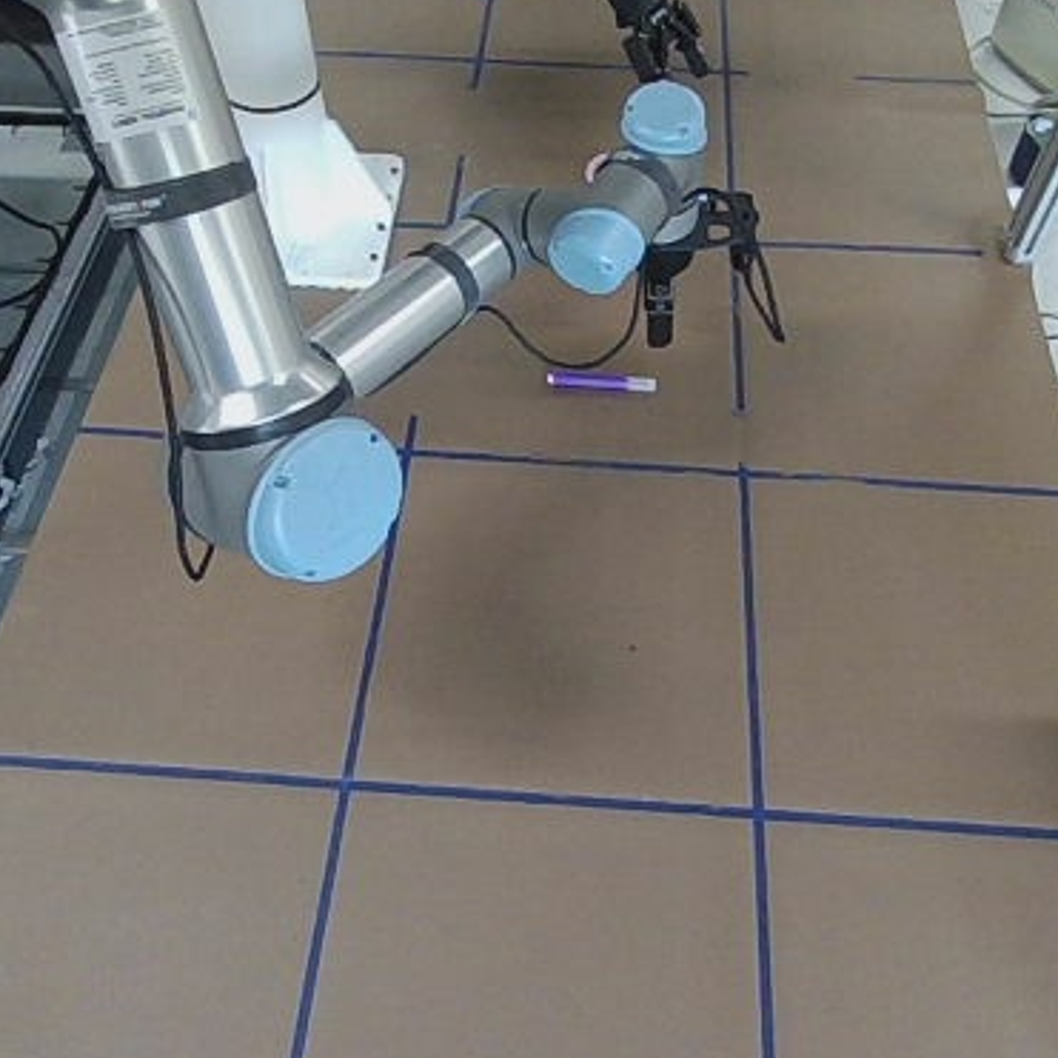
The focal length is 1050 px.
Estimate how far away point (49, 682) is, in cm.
108.6
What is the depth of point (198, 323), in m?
0.677
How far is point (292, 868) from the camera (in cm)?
97.9
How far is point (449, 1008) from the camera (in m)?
0.910
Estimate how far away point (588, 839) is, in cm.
99.5
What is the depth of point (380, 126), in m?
1.618
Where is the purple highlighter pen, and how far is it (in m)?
(623, 383), 1.311 m
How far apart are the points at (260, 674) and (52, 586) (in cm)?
26.4
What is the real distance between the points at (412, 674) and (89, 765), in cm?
32.5
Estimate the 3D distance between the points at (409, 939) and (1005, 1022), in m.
0.521
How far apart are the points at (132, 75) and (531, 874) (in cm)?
73.6
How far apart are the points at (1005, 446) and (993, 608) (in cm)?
23.2
